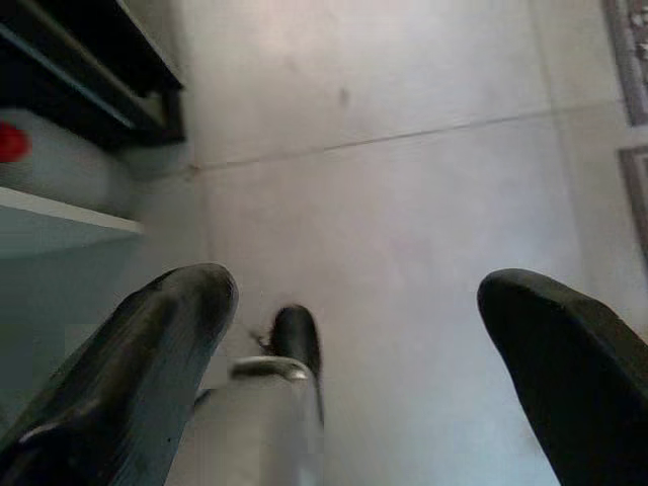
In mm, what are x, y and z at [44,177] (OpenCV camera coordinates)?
(-314, -71, 455)

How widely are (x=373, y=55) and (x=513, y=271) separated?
1.995 ft

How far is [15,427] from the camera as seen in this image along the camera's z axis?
53mm

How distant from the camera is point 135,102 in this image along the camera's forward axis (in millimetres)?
524

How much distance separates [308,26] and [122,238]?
1.435 ft

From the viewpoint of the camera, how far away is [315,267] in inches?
24.27

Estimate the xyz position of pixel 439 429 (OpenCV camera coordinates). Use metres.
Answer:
(0.177, 0.285, 0.611)

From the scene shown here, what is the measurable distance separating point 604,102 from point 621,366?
728 mm

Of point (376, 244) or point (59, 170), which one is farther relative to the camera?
point (376, 244)

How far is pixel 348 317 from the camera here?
61.3cm

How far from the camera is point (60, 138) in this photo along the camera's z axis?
1.566 ft

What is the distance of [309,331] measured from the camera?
60.3 cm

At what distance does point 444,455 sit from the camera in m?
0.61

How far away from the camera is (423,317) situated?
610 mm

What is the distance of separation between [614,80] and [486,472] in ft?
2.09

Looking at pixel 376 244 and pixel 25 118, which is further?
pixel 376 244

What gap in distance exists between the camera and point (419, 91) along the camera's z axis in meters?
0.62

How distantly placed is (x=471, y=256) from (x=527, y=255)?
0.277ft

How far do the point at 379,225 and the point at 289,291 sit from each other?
169mm

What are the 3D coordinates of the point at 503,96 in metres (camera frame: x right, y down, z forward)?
(0.281, -0.223, 0.624)

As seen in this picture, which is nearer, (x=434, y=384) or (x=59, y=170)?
(x=59, y=170)
